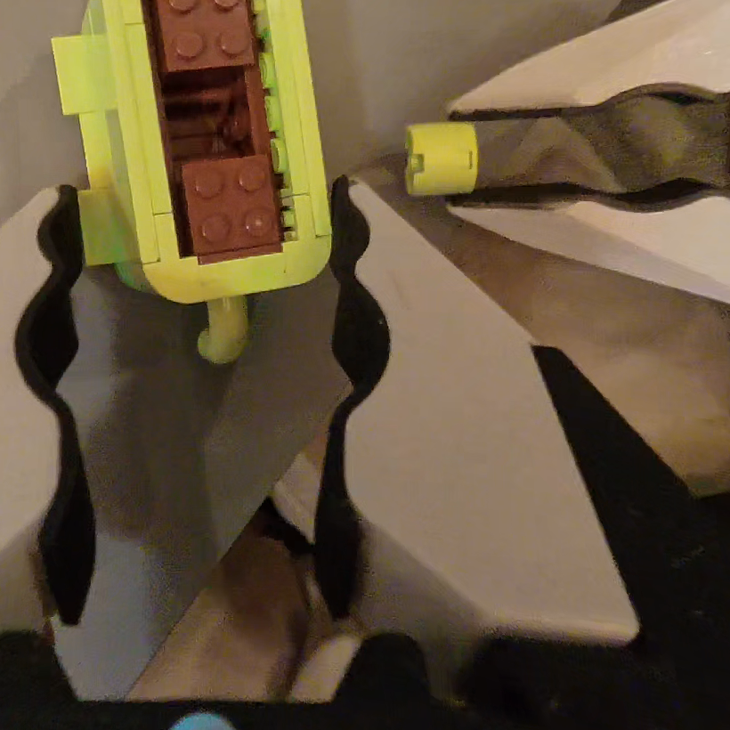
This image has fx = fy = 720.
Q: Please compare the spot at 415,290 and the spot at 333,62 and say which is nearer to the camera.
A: The spot at 415,290
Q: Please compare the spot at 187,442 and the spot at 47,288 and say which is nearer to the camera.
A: The spot at 47,288
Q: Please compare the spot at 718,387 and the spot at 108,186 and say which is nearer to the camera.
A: The spot at 108,186
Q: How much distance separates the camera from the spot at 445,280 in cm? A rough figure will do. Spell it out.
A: Eleven centimetres
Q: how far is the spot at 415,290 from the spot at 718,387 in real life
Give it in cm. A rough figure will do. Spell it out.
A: Twenty-seven centimetres
